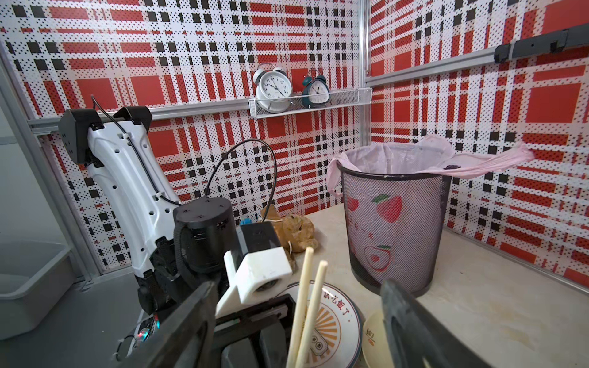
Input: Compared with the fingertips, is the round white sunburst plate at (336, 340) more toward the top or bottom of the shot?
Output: bottom
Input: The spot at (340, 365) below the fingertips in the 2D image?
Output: yes
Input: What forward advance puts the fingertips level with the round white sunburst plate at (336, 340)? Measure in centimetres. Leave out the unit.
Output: 15.1
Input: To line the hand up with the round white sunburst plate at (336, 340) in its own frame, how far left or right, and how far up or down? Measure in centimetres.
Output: 7.0 right, then 31.8 down
